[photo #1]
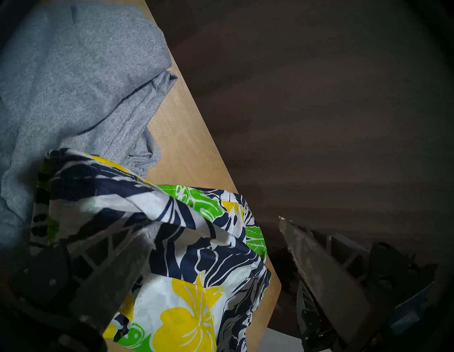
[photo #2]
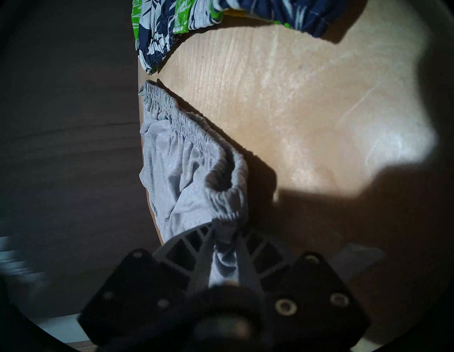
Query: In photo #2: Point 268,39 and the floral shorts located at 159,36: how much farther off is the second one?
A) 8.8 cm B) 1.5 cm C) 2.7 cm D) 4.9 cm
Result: A
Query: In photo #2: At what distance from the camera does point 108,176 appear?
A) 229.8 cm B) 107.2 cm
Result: B
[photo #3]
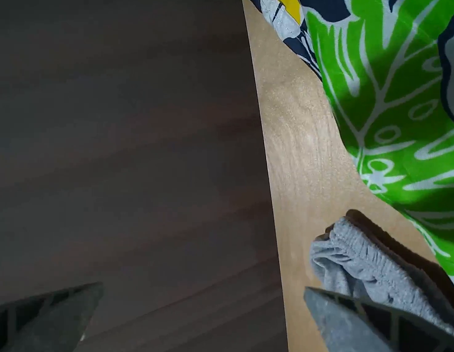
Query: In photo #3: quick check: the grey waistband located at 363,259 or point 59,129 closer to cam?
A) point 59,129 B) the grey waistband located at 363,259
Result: B
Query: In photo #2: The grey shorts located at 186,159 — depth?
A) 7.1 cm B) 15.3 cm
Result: B
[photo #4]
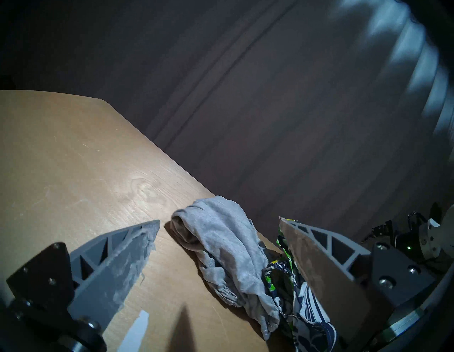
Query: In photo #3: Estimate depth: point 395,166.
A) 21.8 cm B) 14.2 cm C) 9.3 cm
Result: B
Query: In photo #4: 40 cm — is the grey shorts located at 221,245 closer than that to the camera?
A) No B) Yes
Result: B
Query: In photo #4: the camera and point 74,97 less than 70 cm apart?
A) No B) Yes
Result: B
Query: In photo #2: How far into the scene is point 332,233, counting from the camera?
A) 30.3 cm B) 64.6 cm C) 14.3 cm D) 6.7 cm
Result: D
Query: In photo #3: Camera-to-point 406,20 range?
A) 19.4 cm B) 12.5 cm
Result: B
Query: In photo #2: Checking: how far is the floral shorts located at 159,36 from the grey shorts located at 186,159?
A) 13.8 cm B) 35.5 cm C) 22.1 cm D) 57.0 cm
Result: A
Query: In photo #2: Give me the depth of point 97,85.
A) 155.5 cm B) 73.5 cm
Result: B
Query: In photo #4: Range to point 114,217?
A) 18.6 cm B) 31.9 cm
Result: A
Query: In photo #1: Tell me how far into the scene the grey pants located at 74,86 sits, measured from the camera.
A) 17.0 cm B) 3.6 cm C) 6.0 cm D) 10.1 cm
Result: D
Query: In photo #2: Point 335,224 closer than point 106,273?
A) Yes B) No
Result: A
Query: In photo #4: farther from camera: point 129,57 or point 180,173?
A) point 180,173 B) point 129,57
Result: B
